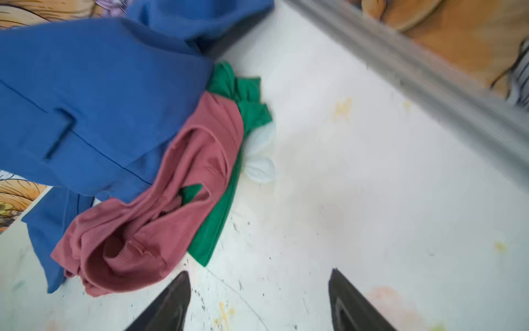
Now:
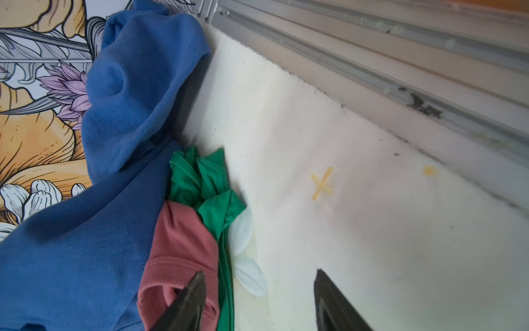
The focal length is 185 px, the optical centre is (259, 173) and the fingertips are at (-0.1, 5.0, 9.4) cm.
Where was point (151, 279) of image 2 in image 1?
[197, 124]
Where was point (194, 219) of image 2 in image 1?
[234, 106]
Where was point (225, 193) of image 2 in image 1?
[259, 103]
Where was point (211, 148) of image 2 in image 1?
[248, 75]
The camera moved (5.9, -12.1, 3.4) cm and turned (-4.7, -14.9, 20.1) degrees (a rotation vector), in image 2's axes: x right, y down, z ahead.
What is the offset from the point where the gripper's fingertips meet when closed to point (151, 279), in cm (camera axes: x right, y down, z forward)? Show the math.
In image 1: (197, 124)
Lens distortion: small
Without the rotation = (197, 124) rotated by (4.7, 14.9, -20.1) degrees = (231, 127)
Shift in y = 127 - 279 = -152 px
Pixels from centre = 127 - 173 = -46 px
Depth = (focal length · move down - pixels from centre · move ahead) / shift = (185 · (-12.1) - (-46) · 3.4) / (-152) = (-2238.5 - (-156.4)) / (-152) = -2082.1 / (-152) = 13.7 cm
Right of the camera ≈ -8.0 cm
Down from the camera ≈ 7.3 cm
From the fingertips = (right, down, depth) - fingertips = (-8.0, 7.3, 13.7) - (-0.1, 5.0, 9.4) = (-7.9, 2.3, 4.3) cm
If I closed now, would that point be between the fingertips? no
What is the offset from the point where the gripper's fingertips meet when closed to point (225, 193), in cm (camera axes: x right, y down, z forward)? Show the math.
In image 1: (259, 103)
Lens distortion: small
Without the rotation = (259, 103) rotated by (4.7, 14.9, -20.1) degrees = (279, 80)
Shift in y = 80 - 193 = -113 px
Pixels from centre = 80 - 173 = -93 px
Depth = (focal length · move down - pixels from centre · move ahead) / shift = (185 · (-12.1) - (-93) · 3.4) / (-113) = (-2238.5 - (-316.2)) / (-113) = -1922.3 / (-113) = 17.0 cm
Right of the camera = (x - centre x) · depth / focal length = (225 - 259) · 17.0 / 185 = -3.1 cm
Down from the camera = (y - centre y) · depth / focal length = (193 - 173) · 17.0 / 185 = 1.8 cm
From the fingertips = (right, down, depth) - fingertips = (-3.1, 1.8, 17.0) - (-0.1, 5.0, 9.4) = (-3.0, -3.2, 7.6) cm
If I closed now, would that point be between the fingertips? no
